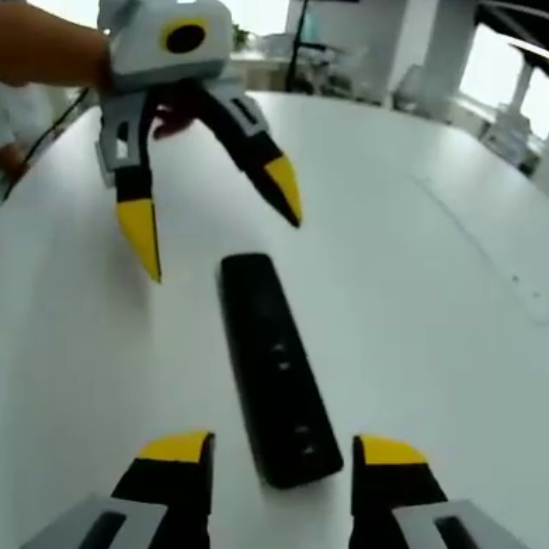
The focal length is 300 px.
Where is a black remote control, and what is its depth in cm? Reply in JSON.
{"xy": [287, 421], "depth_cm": 13.4}
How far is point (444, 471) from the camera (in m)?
0.130
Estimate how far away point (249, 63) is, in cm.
161.8
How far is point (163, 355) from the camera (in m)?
0.162
